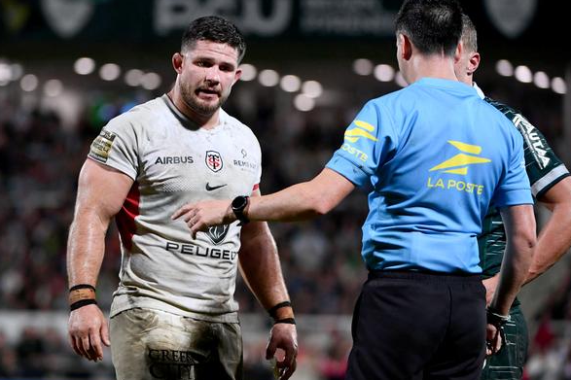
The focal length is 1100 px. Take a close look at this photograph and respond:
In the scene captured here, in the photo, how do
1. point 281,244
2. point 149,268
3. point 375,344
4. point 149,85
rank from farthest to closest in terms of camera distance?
point 149,85 → point 281,244 → point 149,268 → point 375,344

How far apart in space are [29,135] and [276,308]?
1933 cm

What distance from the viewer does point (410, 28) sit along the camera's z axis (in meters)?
3.87

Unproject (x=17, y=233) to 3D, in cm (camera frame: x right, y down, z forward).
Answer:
(-487, 79, 1990)

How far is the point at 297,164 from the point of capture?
2139 centimetres

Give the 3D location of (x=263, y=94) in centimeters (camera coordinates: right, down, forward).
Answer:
(-57, -241, 2780)

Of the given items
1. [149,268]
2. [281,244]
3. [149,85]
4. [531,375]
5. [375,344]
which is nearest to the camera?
[375,344]

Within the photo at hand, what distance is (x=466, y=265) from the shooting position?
377cm

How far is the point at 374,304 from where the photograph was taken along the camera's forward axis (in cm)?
374

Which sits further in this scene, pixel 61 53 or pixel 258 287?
pixel 61 53

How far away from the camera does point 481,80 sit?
2456 cm

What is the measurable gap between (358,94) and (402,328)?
24859mm

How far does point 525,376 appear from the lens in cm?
1372

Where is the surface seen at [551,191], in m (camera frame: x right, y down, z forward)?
(1.06, 0.01, 4.43)

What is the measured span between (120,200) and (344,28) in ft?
47.4

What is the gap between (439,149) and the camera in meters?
3.70

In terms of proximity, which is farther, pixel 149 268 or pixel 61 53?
pixel 61 53

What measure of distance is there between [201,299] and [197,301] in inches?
0.8

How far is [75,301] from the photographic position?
4.28 meters

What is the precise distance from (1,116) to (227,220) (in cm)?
2313

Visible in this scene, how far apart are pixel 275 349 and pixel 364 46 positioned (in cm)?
1464

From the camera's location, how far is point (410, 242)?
371 centimetres

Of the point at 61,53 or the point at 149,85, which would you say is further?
the point at 149,85
